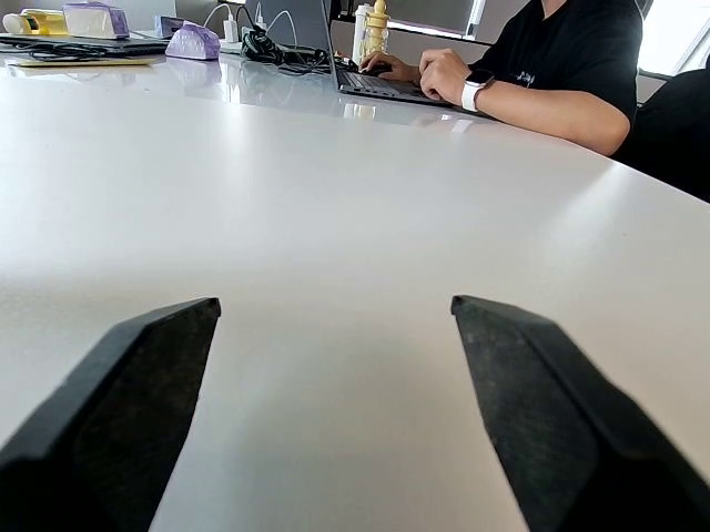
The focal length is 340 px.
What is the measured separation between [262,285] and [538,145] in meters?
0.524

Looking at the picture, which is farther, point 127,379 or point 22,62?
point 22,62

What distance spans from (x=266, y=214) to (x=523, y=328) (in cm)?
17.1

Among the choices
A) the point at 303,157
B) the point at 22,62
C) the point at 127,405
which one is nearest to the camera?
the point at 127,405

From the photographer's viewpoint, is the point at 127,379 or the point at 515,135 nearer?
the point at 127,379

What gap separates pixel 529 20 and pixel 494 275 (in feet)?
2.834

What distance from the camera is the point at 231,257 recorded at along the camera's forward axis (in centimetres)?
16.8

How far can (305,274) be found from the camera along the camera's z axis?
166mm

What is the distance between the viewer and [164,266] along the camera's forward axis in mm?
156

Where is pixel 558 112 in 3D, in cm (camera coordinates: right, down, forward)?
(34.0, -28.0, 54.6)

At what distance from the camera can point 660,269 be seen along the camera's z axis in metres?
0.224

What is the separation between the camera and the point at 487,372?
8.2 centimetres

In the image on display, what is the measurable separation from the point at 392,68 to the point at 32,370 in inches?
35.80

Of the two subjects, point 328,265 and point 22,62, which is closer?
point 328,265

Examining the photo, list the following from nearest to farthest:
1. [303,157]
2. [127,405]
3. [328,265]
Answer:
1. [127,405]
2. [328,265]
3. [303,157]

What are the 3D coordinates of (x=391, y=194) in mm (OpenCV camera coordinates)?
(32, -70, 260)

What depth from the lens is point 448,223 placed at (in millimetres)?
234

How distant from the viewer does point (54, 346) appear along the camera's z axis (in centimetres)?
11.0

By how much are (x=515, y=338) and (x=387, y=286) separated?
9.9 cm

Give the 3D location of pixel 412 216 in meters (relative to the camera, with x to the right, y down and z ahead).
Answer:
(0.044, -0.048, 0.235)

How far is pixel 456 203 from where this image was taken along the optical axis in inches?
10.47

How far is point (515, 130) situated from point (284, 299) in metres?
0.621

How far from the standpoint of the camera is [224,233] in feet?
0.608
